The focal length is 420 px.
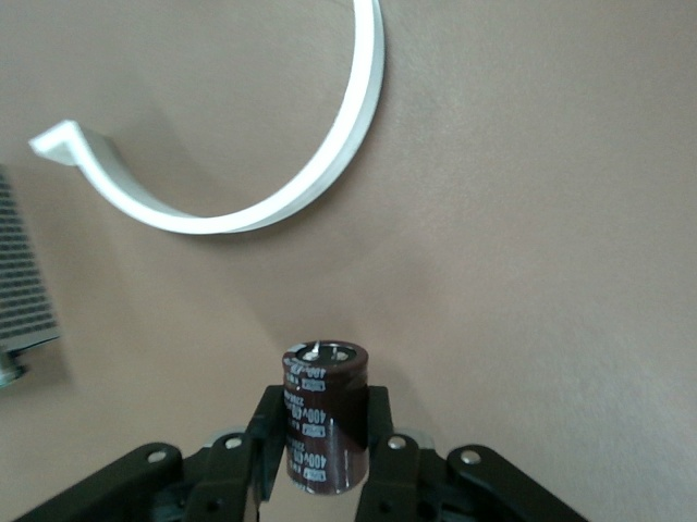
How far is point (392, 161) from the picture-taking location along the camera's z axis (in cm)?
19.4

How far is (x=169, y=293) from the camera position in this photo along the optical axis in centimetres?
22.7

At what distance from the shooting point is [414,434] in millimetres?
173

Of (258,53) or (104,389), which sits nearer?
(258,53)

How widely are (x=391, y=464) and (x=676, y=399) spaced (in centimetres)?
14.5

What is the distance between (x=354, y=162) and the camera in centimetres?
19.8

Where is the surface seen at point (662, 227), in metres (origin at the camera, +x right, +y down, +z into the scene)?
(0.128, -0.016, 0.172)

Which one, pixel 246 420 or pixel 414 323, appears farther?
pixel 246 420

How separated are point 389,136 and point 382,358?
104 millimetres

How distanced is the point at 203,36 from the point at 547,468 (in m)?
0.264

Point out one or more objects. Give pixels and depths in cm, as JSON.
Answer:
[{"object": "capacitor", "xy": [323, 410], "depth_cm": 13.7}]

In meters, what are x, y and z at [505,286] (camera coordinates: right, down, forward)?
(0.069, 0.009, 0.188)

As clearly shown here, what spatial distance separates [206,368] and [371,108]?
0.157 meters

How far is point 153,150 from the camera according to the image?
22.1 cm

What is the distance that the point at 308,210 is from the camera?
0.671 ft

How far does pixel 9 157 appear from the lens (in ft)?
0.798

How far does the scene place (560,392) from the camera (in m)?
0.187

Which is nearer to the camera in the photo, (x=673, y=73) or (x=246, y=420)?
(x=673, y=73)
